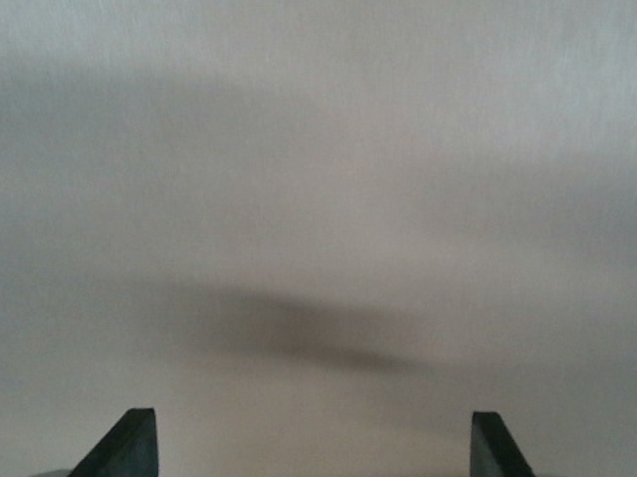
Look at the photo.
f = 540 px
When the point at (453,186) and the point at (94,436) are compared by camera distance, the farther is the point at (94,436).
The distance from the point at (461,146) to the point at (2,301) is 0.197 m.
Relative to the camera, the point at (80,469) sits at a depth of 0.119 m.
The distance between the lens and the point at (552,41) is 0.180 m.
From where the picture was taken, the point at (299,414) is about 0.229 m away.
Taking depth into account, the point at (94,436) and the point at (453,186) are 0.190 m apart.
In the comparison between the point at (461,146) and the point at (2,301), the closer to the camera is the point at (461,146).
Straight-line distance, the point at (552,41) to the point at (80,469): 0.189 m.
